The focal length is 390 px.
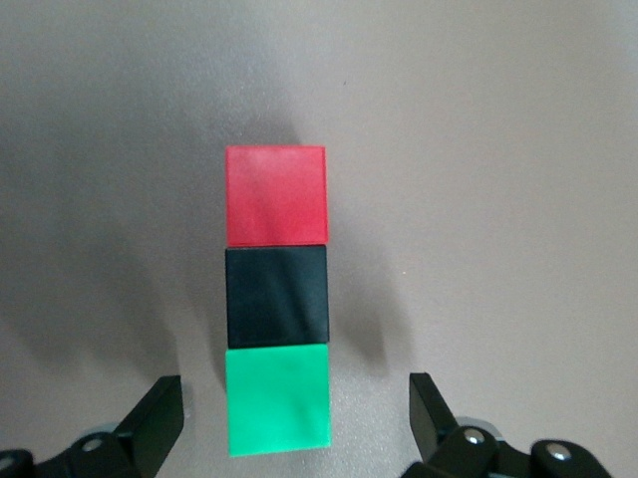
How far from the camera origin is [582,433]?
0.183m

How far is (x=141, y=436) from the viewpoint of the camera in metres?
0.116

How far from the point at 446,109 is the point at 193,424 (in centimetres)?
17.9

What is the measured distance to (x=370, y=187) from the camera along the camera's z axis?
0.568 ft

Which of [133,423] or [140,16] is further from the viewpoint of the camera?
[140,16]

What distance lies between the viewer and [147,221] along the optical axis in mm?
160

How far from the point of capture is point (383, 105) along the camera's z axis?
0.175m

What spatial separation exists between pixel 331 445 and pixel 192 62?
17.6cm

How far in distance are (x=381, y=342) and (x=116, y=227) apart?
123 millimetres

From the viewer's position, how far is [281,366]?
125mm

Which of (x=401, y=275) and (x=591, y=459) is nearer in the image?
(x=591, y=459)

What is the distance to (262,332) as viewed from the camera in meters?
0.124

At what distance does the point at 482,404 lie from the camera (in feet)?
0.580

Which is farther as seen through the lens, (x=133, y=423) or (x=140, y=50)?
(x=140, y=50)

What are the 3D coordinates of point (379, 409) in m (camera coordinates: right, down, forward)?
(0.026, 0.075, 0.170)

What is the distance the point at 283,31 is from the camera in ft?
0.559

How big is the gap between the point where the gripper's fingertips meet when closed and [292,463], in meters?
0.036

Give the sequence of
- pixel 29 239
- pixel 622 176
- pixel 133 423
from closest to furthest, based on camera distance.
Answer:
pixel 133 423 < pixel 29 239 < pixel 622 176

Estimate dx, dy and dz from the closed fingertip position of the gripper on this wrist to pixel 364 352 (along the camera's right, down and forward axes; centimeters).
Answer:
(3.0, -1.1, 0.6)

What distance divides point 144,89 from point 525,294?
194 mm

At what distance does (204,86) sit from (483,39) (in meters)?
0.133

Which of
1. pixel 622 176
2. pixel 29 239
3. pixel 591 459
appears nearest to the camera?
pixel 591 459

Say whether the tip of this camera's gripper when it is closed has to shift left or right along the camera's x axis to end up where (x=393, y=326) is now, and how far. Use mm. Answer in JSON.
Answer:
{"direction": "right", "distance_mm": 43}

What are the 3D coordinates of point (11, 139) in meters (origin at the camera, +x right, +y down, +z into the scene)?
(-0.125, -0.041, 0.154)

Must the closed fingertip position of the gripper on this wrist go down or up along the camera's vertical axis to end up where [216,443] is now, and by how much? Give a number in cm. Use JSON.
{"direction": "down", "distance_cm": 2.5}

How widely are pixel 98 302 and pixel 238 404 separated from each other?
0.077 metres

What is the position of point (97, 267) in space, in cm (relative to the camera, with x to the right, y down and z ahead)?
(-9.2, 1.1, 15.6)
